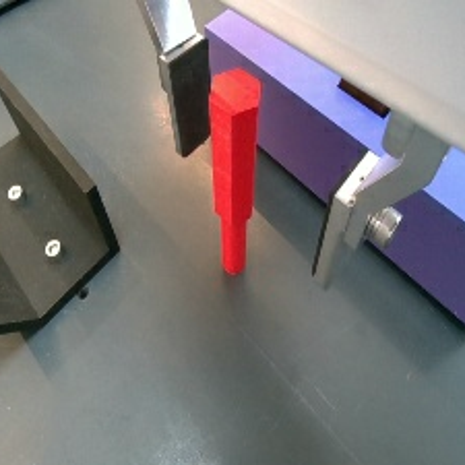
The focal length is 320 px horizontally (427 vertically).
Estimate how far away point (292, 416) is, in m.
0.175
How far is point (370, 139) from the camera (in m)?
0.185
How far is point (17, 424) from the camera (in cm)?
17.1
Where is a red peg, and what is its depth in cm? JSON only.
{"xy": [234, 94], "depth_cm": 12.8}
